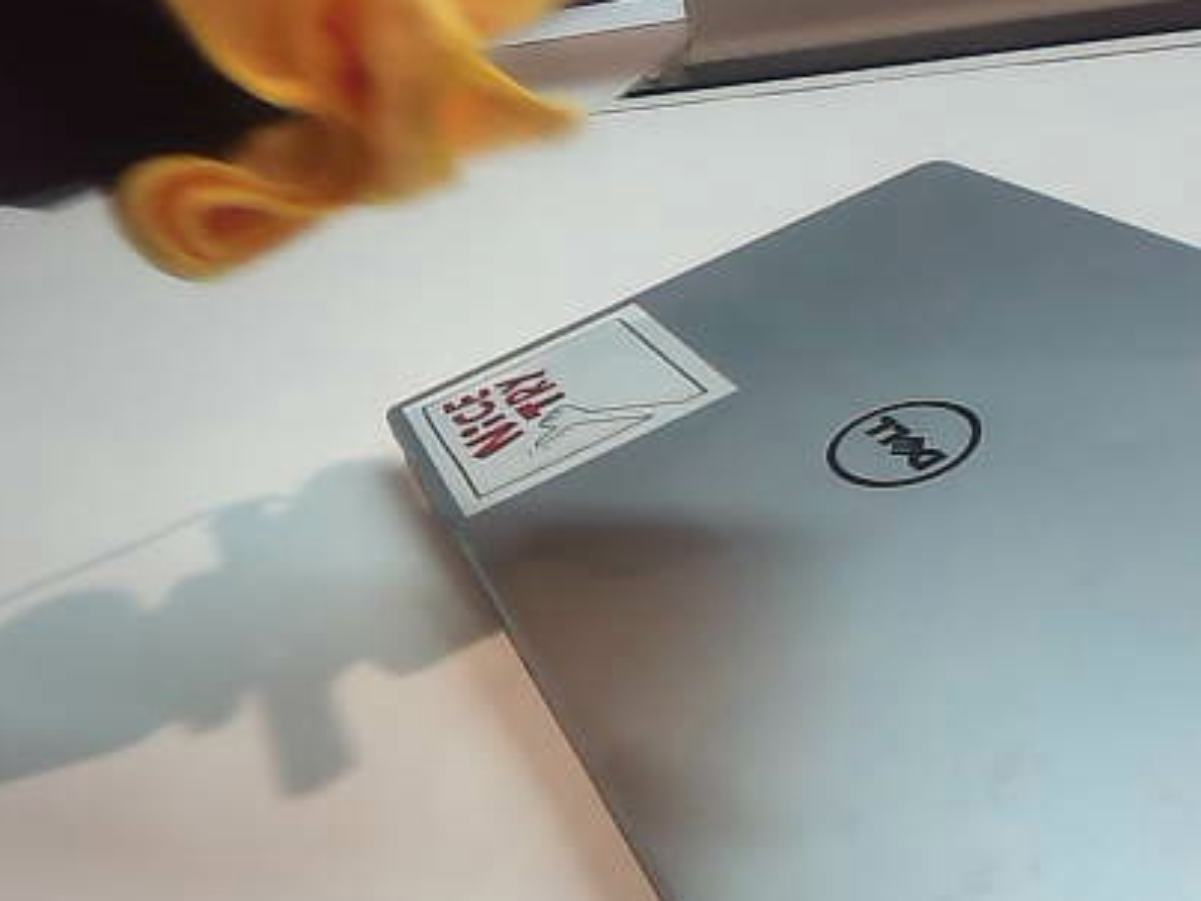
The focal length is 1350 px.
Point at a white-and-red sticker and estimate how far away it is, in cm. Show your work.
Pixel: (569, 405)
Edge pixels: (432, 463), (685, 345)
Apparent span = sqrt((685 - 432)^2 + (463 - 345)^2) = 279 px
True span: about 9.1 cm
Distance from the camera = focal length * true span / apparent span = 1350 * 9.1 / 279 = 44.0 cm
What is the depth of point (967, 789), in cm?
25.2
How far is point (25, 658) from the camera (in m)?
0.439
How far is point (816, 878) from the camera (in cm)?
24.6
